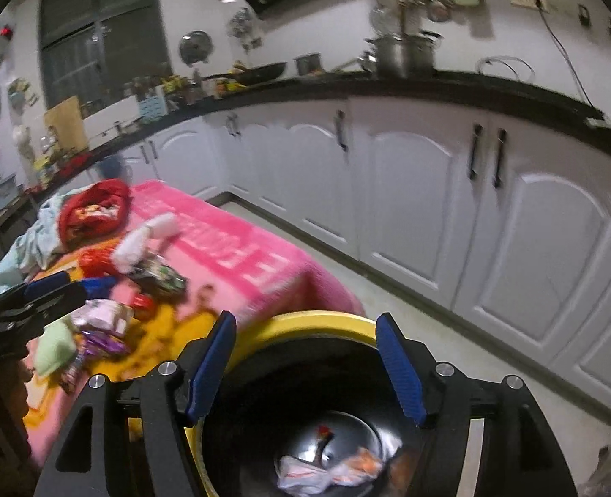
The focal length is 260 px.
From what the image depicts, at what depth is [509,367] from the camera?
0.568 m

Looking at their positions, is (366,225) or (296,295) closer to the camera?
(296,295)

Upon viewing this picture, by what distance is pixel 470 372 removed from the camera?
61.0 cm

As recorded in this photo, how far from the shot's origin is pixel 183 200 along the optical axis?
53.8 centimetres

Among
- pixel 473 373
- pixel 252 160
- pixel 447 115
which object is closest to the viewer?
pixel 447 115

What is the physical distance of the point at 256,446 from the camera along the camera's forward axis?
320 millimetres

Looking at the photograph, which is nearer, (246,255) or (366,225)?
(246,255)

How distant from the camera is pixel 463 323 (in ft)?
2.379

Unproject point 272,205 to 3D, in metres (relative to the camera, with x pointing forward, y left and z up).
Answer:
(1.326, 0.172, 0.223)

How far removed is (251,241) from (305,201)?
74.7cm

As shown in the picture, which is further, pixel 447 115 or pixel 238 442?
pixel 447 115

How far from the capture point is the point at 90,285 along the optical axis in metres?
0.267

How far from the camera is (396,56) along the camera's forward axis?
2.249ft

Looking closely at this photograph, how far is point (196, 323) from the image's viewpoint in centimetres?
24.5

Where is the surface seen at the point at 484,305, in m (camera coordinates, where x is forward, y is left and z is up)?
(0.592, -0.502, -0.157)

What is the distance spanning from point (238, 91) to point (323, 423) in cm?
139.3

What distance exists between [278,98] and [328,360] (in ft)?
2.897

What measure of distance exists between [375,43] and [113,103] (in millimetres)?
1952

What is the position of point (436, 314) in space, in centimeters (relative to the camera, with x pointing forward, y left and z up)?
(81.2, -46.3, -23.1)

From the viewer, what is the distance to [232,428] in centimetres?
29.0

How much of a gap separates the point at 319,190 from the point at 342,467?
0.866 metres

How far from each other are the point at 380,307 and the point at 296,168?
621 millimetres

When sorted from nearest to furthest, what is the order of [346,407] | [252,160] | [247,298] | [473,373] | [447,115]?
[247,298], [346,407], [447,115], [473,373], [252,160]
